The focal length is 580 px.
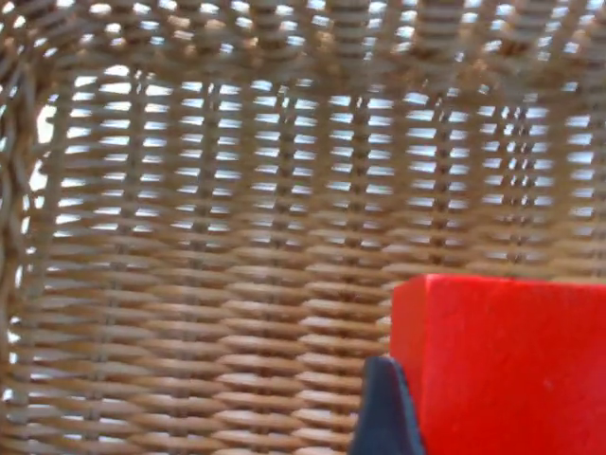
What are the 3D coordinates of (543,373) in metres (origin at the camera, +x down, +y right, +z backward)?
(0.023, 0.042, -0.102)

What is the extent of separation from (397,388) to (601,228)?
0.18 metres

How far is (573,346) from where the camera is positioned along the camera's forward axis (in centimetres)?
10.3

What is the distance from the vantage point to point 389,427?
0.09 metres

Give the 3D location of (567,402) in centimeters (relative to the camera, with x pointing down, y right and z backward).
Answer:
(2.7, 4.6, -10.0)

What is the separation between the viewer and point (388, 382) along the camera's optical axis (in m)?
0.10

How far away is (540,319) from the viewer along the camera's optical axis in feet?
0.34

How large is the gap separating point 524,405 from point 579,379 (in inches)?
0.45

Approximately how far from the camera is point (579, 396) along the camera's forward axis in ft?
0.33

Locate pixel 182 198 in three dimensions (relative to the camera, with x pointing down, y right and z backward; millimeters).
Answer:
(-19, -50, -242)

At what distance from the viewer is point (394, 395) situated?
0.325 ft

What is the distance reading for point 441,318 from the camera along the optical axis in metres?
0.10

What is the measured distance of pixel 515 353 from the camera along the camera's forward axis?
0.10 meters

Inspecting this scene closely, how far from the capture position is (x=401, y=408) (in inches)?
3.73
